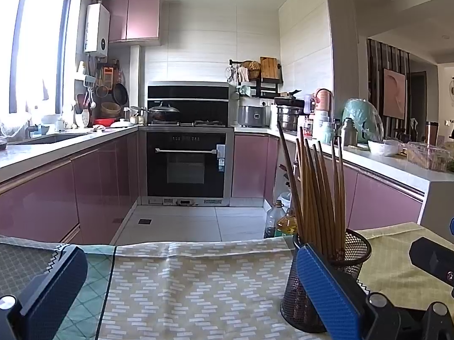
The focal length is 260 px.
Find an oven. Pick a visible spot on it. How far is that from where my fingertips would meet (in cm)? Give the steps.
Where the fingertips would meet: pixel (190, 240), depth ≈ 13.1 cm
Oven: pixel (188, 164), depth ≈ 247.1 cm
Forward = object depth − fingertip depth = 247.1 − 13.1 = 234.0 cm
Right of the fingertips ≈ -2.6 cm
Down from the fingertips ≈ -12.3 cm
Total distance = √(forward² + right² + down²) = √(234.0² + (-2.6)² + (-12.3)²) = 234.3 cm
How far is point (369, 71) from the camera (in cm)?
274.8
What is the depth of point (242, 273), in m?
0.34
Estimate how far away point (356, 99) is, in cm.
148.8
